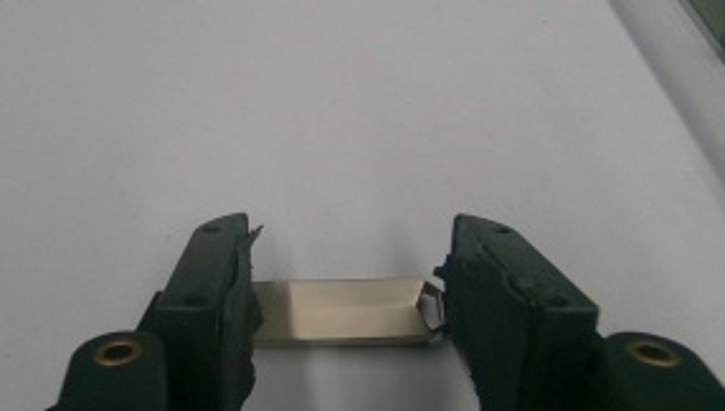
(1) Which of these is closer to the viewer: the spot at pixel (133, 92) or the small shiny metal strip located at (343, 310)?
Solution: The small shiny metal strip located at (343, 310).
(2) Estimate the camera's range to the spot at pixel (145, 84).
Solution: 13.8 centimetres.
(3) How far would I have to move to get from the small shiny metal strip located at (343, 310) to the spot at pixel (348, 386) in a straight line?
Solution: 2.1 centimetres.
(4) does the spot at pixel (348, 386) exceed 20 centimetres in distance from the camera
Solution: No.
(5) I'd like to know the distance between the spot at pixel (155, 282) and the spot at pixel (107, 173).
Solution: 3.1 centimetres.
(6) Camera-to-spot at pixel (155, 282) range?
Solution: 11.0 centimetres.
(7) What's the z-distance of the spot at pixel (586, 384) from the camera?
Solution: 7.2 centimetres.
